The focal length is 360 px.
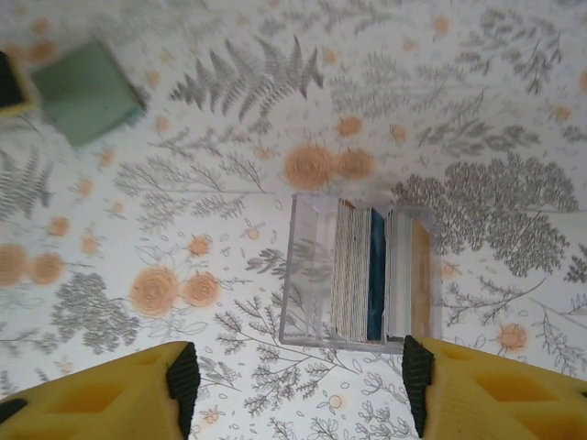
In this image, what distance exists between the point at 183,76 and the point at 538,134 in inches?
13.54

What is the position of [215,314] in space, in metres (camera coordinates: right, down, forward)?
(-0.067, 0.079, 0.296)

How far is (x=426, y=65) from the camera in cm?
34.6

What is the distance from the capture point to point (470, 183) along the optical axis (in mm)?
309

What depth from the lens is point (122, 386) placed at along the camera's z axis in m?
0.069

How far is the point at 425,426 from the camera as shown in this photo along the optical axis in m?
0.081

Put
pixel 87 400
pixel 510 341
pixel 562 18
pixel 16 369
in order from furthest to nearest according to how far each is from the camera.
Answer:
pixel 562 18, pixel 16 369, pixel 510 341, pixel 87 400

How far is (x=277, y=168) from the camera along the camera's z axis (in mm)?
329

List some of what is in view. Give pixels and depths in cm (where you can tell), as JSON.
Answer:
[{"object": "clear plastic box", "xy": [307, 274]}, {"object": "credit cards", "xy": [353, 270], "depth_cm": 22.8}]

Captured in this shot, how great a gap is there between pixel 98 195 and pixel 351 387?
0.282 metres

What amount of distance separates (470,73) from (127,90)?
33.4 centimetres

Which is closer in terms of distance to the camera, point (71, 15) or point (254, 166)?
point (254, 166)

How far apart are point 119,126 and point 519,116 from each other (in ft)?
1.253

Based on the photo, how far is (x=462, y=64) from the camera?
1.125ft

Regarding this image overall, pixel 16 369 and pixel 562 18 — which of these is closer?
pixel 16 369

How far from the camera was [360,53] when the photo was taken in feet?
1.171

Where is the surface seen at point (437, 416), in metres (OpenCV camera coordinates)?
(0.029, 0.041, 0.074)

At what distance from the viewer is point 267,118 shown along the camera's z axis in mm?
345
